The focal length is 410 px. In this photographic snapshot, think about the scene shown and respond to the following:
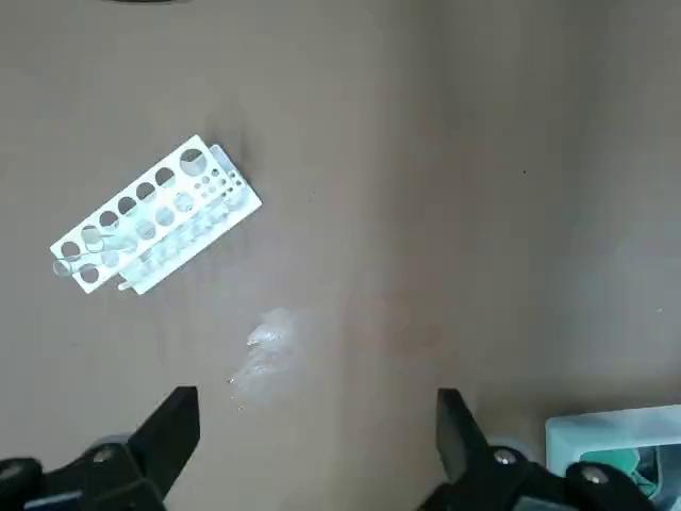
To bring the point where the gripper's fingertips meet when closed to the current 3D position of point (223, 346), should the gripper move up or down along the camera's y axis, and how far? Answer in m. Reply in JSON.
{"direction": "down", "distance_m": 0.074}

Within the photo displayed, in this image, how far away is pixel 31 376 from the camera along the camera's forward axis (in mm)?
607

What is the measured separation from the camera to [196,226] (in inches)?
22.11

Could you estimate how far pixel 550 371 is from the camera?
61.9 cm

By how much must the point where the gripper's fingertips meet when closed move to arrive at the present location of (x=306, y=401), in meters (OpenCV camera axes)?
(-0.045, 0.161, 0.465)

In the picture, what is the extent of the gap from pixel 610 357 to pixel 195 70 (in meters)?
0.719

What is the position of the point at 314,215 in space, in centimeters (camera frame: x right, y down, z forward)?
(-3.9, -6.3, 57.3)

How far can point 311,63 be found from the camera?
1.767ft

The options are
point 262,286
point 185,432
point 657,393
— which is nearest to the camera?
point 185,432

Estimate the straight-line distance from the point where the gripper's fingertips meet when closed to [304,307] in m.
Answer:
0.442

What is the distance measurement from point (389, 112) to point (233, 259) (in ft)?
0.965

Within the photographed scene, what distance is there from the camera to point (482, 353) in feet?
2.009

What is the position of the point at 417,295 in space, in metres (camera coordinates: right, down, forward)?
(0.108, 0.049, 0.595)

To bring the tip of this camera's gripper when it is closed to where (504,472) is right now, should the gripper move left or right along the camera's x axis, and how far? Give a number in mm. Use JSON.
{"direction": "right", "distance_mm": 44}

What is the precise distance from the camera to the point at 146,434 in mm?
108

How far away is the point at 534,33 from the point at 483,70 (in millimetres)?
80

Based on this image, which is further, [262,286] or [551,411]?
[551,411]

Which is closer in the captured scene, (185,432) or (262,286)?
(185,432)

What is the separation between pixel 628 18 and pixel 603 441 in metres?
0.561

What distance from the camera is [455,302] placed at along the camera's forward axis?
0.598 m

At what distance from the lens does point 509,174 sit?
567 millimetres

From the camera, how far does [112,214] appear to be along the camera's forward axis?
0.488 meters

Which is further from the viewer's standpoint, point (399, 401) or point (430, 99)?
point (399, 401)

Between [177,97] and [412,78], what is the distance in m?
0.312

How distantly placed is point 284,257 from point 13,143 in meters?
0.393

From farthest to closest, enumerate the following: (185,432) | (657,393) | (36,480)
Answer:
(657,393)
(185,432)
(36,480)

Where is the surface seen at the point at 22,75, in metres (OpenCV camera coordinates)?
(-0.417, -0.244, 0.535)
